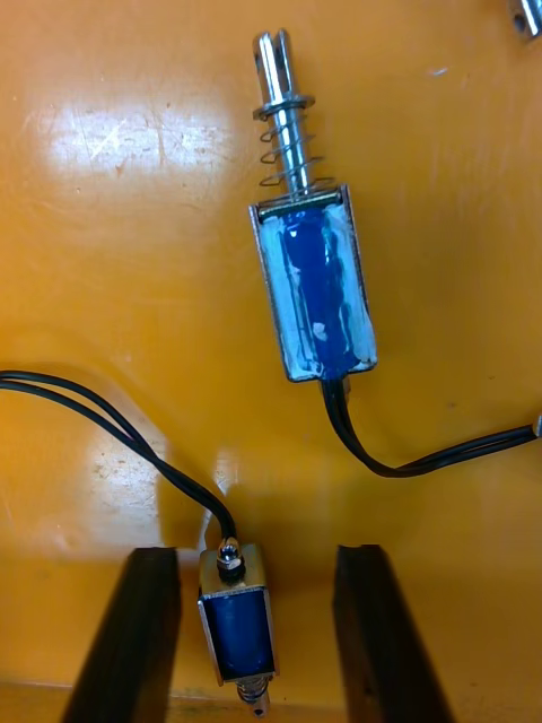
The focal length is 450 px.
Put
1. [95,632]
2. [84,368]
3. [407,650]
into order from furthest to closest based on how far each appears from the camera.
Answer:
1. [95,632]
2. [84,368]
3. [407,650]

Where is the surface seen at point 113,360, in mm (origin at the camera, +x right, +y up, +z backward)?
(-31, -2, -93)

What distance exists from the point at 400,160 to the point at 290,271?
0.03 m

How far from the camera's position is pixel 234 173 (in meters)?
0.08

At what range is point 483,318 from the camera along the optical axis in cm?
8.5

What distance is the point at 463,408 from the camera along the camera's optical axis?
0.09 metres

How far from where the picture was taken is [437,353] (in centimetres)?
8.8

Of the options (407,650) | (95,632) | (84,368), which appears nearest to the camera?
(407,650)

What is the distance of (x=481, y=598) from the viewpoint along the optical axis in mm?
110

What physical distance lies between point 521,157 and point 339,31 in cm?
3.7

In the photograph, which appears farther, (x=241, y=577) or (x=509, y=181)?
(x=241, y=577)

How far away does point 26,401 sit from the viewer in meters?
0.10

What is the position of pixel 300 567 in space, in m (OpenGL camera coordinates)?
(0.010, -0.054, -0.110)

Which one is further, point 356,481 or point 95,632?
point 95,632

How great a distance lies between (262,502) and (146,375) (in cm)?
4.0

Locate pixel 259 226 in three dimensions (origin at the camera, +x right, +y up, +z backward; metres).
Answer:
(0.000, 0.019, -0.068)

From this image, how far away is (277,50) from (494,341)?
2.54 inches

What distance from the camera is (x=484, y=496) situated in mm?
100

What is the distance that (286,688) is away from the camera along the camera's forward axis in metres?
0.13

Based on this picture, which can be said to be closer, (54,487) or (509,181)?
(509,181)

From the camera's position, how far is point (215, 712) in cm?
12.8

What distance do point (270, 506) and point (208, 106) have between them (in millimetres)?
84

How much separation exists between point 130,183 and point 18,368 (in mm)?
47
